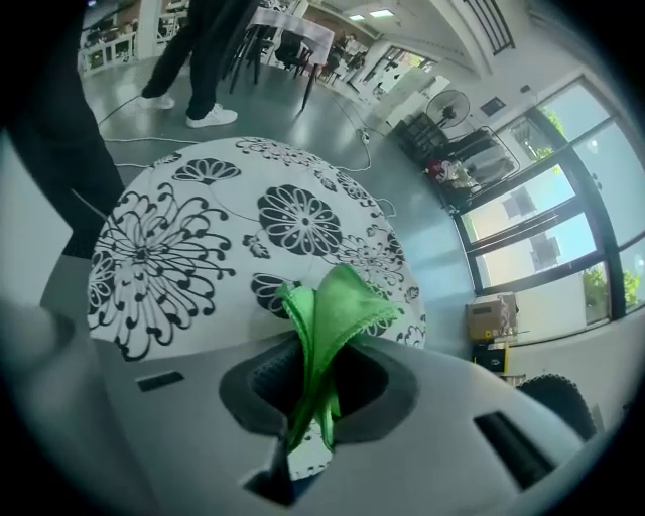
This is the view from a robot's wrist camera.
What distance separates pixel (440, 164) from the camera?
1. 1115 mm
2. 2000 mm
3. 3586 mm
2
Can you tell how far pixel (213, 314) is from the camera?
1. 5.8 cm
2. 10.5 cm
2
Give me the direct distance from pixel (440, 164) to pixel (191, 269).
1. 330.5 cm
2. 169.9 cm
1
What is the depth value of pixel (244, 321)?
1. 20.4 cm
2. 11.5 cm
2
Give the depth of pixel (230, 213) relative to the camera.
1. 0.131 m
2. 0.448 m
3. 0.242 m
1
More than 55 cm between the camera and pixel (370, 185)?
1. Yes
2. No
1
